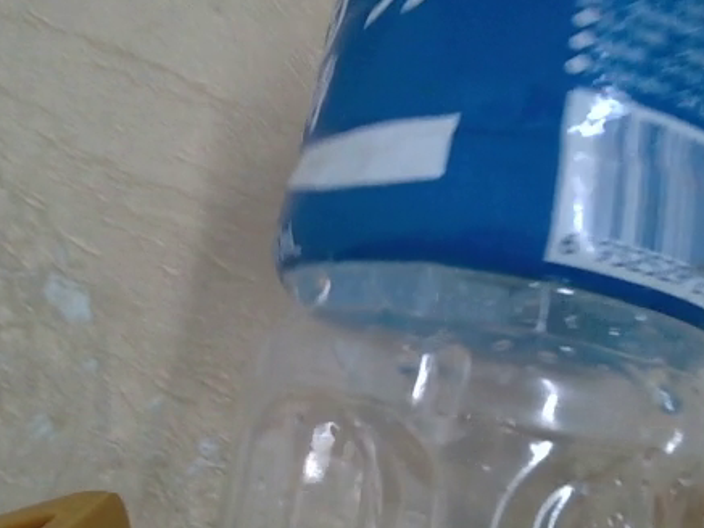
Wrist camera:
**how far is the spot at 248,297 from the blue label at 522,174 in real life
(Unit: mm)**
84 mm

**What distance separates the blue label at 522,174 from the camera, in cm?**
6.5 cm

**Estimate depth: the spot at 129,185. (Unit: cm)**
15.3 cm

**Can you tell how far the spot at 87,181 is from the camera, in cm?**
15.7 cm

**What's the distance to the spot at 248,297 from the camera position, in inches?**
5.4 in

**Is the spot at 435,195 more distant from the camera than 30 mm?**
yes

